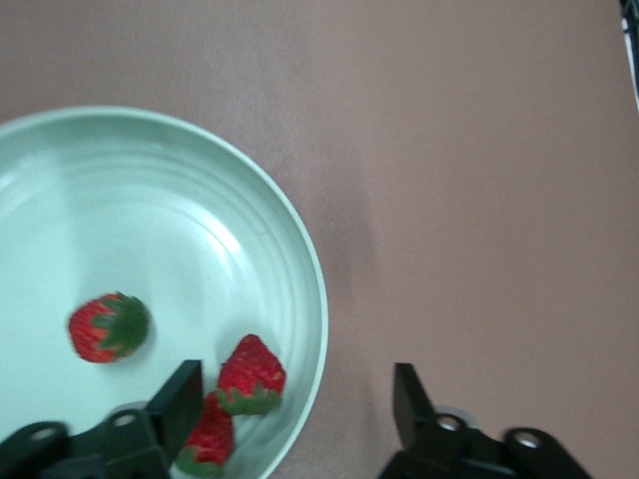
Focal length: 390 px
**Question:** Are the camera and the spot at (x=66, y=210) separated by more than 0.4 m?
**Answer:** no

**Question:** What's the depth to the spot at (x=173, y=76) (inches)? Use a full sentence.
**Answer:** The spot at (x=173, y=76) lies at roughly 8.2 in from the camera.

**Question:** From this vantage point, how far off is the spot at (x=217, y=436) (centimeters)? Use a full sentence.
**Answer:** Measured from the camera, the spot at (x=217, y=436) is 17.2 cm away.

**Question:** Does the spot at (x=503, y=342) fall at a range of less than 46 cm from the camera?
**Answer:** yes

